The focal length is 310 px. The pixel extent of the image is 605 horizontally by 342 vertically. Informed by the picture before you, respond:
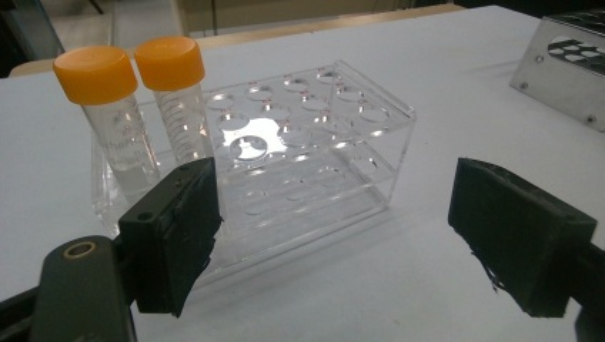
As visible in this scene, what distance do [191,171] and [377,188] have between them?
0.537 ft

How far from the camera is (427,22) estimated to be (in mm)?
512

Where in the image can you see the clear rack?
[307, 143]

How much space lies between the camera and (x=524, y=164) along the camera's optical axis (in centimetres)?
24.9

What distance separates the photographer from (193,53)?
0.10 metres

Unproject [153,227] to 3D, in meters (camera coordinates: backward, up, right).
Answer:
(-0.061, -0.011, -0.029)

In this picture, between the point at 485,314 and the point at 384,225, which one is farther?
the point at 384,225

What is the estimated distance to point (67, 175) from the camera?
22.9cm

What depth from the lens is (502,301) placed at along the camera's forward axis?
0.17 metres

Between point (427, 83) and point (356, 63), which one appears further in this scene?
point (356, 63)

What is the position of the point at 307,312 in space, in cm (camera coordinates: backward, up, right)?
(-15.9, -7.3, 0.3)

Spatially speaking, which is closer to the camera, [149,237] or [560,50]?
[149,237]

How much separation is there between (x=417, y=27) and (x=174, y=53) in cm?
49.1

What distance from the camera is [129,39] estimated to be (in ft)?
7.56

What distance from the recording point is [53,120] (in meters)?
0.28

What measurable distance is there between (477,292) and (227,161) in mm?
150

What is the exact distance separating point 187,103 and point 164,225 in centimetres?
5.9

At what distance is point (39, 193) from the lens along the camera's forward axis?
0.22 meters
